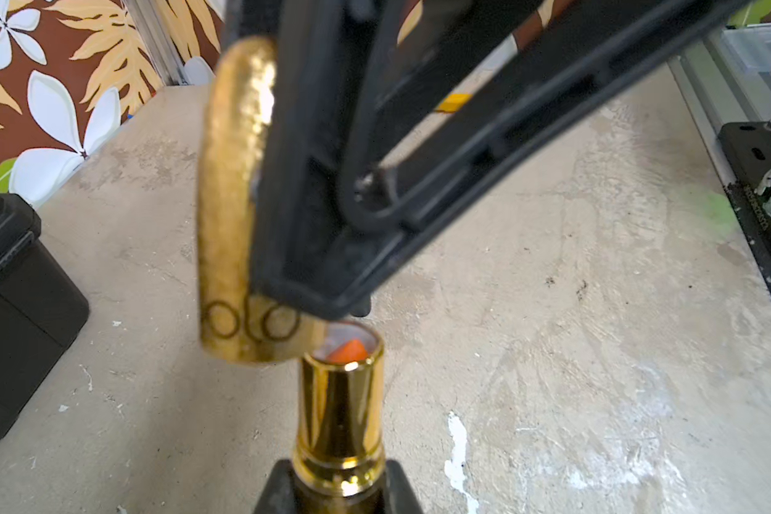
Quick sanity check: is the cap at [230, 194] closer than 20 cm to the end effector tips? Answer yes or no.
Yes.
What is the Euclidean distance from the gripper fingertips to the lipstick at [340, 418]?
3.0 cm.
